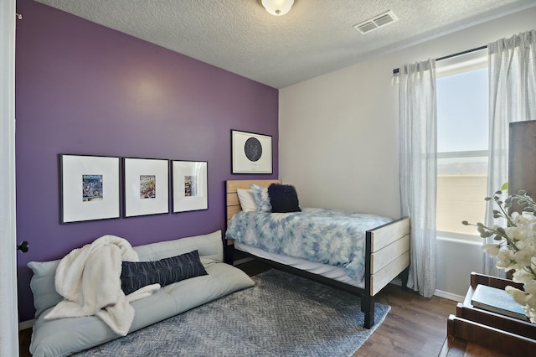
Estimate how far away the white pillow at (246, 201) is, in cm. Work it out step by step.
Endpoints: (243, 188), (249, 211)
Physical size: about 31.9 cm
Size in the image = sqrt((249 - 243)^2 + (211 - 188)^2) = 24 px
Focal length: about 260 px
Depth = focal length * physical size / size in the image = 260 * 31.9 / 24 = 345.6 cm
